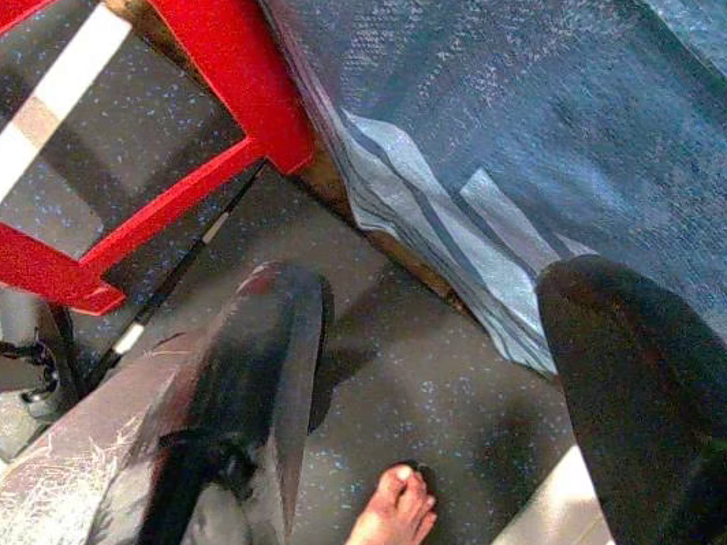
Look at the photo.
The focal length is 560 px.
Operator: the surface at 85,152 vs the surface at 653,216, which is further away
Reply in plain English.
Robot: Measured from the camera, the farther of the surface at 85,152 and the surface at 653,216 is the surface at 85,152.
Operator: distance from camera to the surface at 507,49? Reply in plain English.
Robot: From where the picture was taken, the surface at 507,49 is about 0.20 metres away.
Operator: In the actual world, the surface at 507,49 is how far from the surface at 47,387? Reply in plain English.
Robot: The direct distance between the surface at 507,49 and the surface at 47,387 works out to 0.59 metres.
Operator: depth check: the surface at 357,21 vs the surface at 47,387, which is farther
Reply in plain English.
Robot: Ranking the surface at 357,21 and the surface at 47,387 by depth, the farther comes out as the surface at 47,387.
